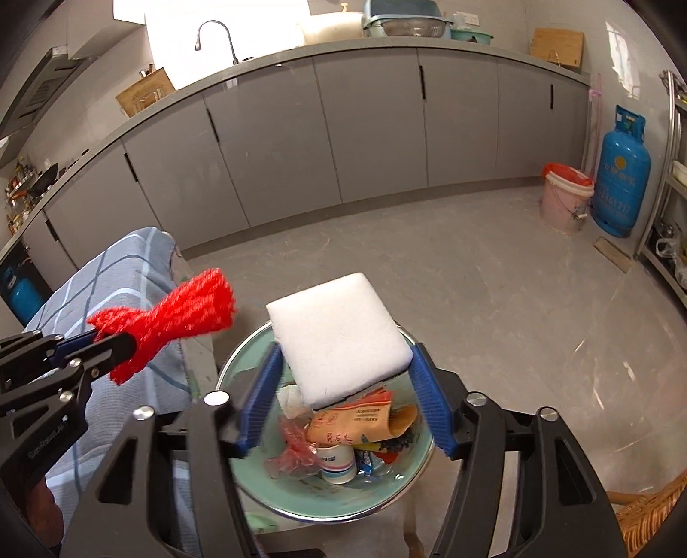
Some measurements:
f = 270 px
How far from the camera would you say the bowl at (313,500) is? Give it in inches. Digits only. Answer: 8.0
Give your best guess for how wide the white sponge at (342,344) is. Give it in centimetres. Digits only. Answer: 5.3
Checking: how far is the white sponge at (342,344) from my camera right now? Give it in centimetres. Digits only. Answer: 11.6
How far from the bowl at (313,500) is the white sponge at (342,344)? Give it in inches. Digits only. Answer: 8.6
